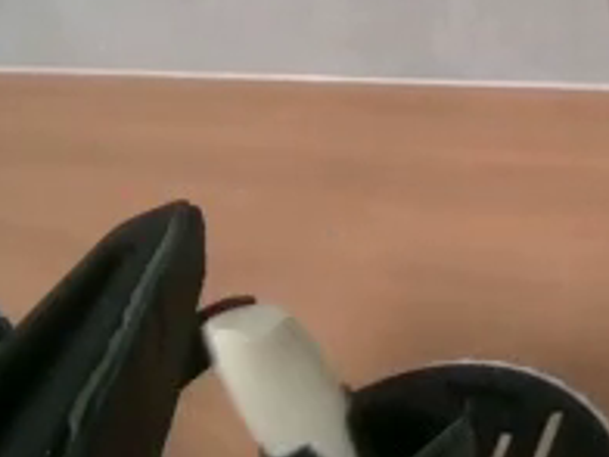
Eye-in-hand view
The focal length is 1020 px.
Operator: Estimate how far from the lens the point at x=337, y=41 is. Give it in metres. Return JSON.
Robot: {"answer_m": 0.882}
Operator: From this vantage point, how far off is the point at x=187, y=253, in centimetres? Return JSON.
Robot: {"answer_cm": 12.7}
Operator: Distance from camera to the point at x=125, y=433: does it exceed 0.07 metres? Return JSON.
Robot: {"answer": true}
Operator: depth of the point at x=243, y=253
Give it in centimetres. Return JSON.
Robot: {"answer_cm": 85.5}
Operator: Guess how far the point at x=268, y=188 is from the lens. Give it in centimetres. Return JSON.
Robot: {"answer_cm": 91.9}
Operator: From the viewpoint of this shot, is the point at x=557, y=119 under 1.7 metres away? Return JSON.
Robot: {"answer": true}
